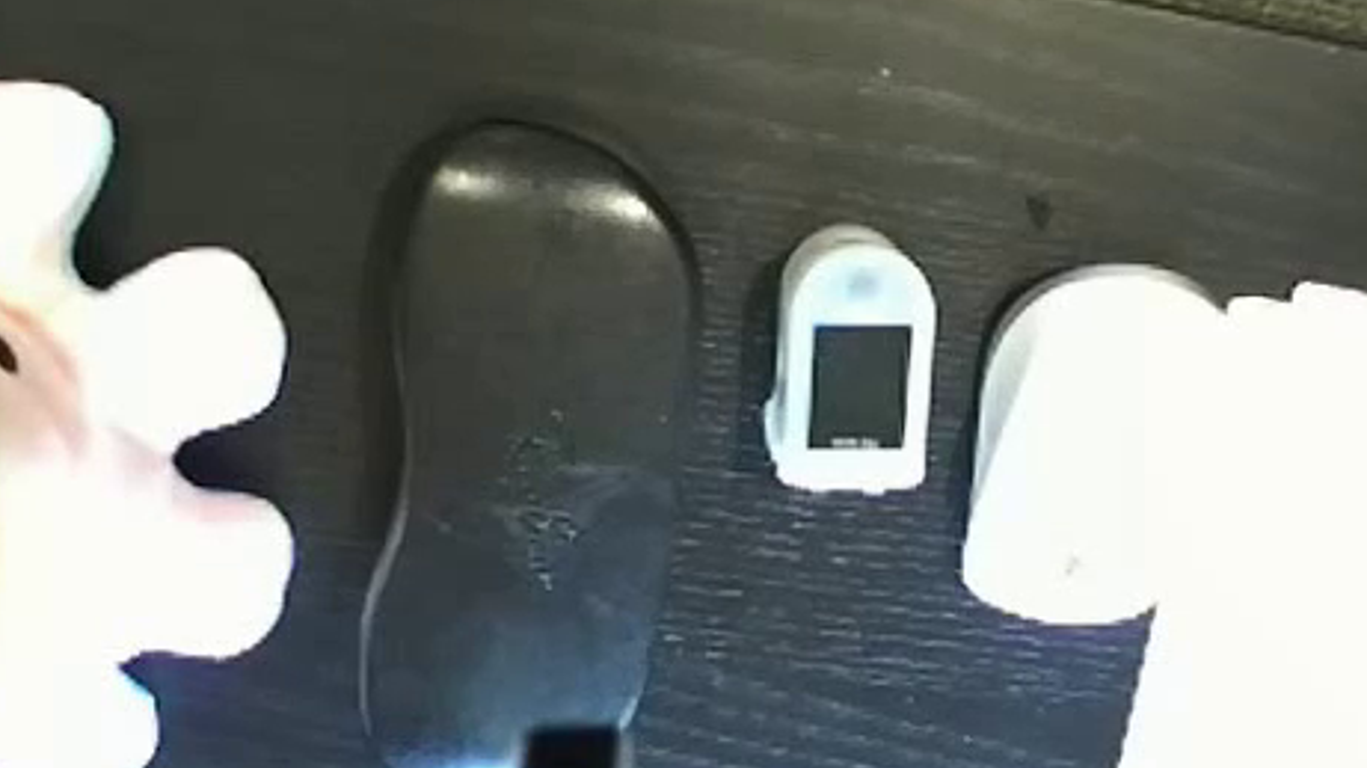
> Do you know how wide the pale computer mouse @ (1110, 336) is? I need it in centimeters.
Close to 5.2 centimeters.
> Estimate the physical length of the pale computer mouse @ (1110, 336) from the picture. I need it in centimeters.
close to 9.7 centimeters
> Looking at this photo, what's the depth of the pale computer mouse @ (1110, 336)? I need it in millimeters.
Maybe 536 millimeters.
